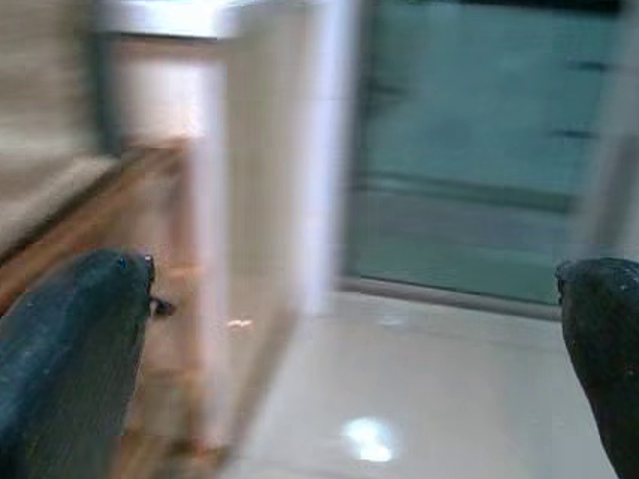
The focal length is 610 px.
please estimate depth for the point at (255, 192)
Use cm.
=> Looks like 94.7 cm.
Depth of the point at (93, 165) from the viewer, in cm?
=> It's 55.6 cm away.
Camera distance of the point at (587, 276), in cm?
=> Looks like 9.3 cm.
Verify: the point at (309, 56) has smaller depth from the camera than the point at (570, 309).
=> no
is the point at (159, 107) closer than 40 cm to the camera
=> no
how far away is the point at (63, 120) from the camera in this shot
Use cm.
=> Depth: 50.7 cm.
